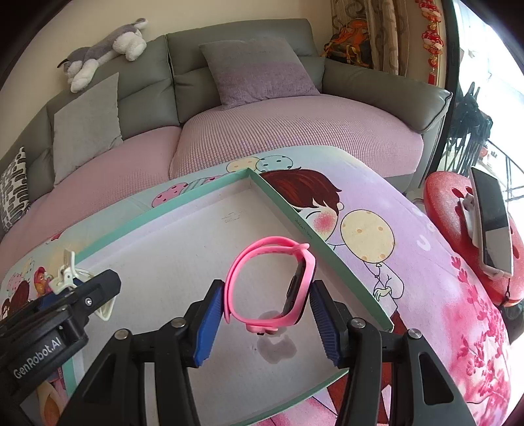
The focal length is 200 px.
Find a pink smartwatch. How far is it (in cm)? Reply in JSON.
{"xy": [297, 293], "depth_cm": 11.1}
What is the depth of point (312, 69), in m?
0.746
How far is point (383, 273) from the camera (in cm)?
15.6
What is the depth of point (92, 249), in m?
0.189
